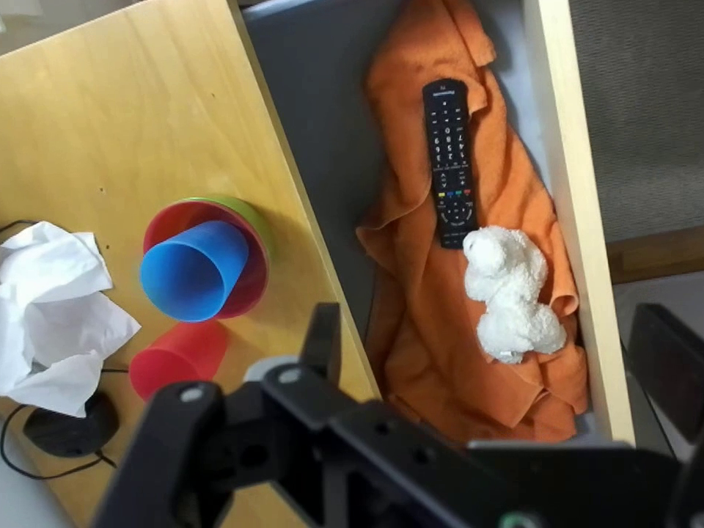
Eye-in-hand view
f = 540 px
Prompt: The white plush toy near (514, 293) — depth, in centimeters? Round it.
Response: 65 cm.

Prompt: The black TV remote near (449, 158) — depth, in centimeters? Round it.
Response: 66 cm.

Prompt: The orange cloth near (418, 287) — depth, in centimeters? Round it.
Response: 73 cm.

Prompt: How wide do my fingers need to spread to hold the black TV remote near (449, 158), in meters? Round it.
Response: Approximately 0.05 m.

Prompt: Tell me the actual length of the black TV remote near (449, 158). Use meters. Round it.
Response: I'd put the black TV remote near (449, 158) at 0.21 m.

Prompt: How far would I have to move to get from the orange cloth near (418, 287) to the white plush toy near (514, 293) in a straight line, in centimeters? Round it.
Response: About 14 cm.

